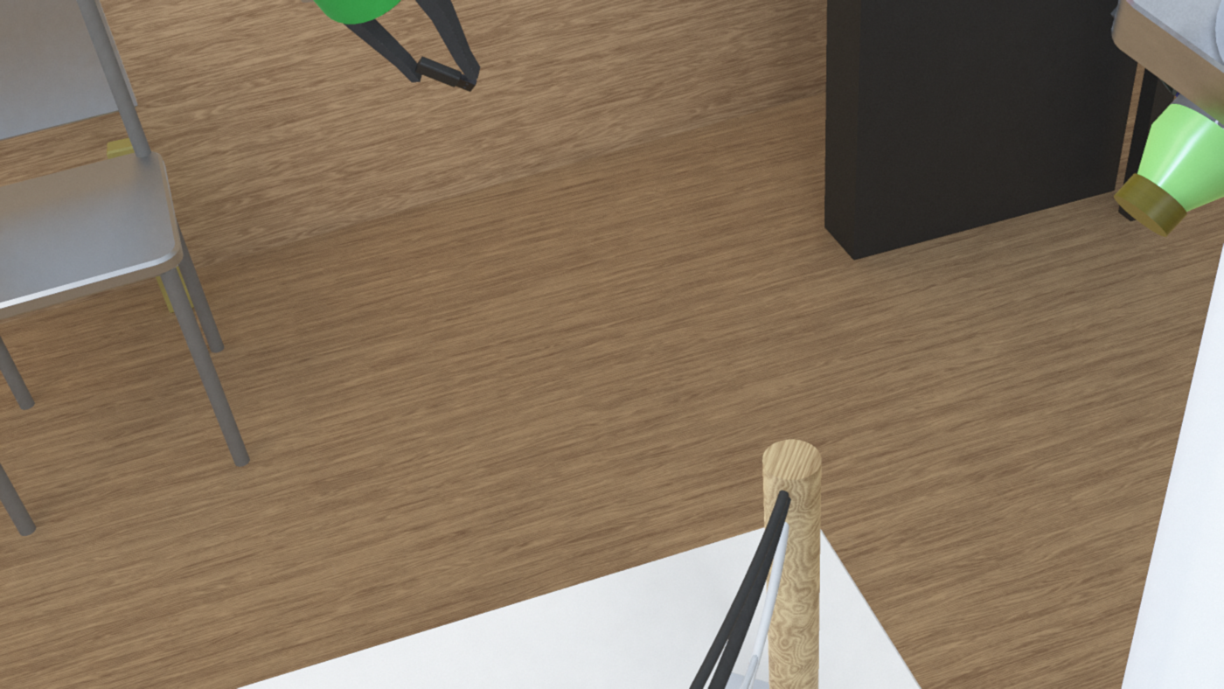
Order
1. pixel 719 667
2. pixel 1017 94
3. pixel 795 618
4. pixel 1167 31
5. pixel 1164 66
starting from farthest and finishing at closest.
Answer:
pixel 1017 94
pixel 795 618
pixel 719 667
pixel 1164 66
pixel 1167 31

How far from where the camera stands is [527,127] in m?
2.885

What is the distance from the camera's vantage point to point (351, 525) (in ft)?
6.791

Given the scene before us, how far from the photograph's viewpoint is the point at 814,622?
0.664 m

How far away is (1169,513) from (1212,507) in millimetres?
18

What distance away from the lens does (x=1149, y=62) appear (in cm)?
46.9

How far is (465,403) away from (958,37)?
1.165 meters

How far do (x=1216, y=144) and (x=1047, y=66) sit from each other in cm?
201.6

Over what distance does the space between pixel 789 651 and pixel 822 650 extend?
0.455ft

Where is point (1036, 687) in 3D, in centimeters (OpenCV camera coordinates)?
(59.2, 47.9, 168.9)

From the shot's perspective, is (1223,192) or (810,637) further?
(810,637)

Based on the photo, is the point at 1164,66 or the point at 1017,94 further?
the point at 1017,94

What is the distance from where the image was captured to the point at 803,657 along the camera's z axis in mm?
676

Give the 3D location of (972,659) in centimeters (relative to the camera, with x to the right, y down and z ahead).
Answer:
(51.7, 45.2, 173.5)

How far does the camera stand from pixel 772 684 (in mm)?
703

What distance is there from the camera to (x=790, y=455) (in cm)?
60.4

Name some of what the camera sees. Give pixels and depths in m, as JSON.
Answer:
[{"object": "plug", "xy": [444, 74], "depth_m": 0.846}]

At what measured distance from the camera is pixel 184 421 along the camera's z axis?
7.674 ft
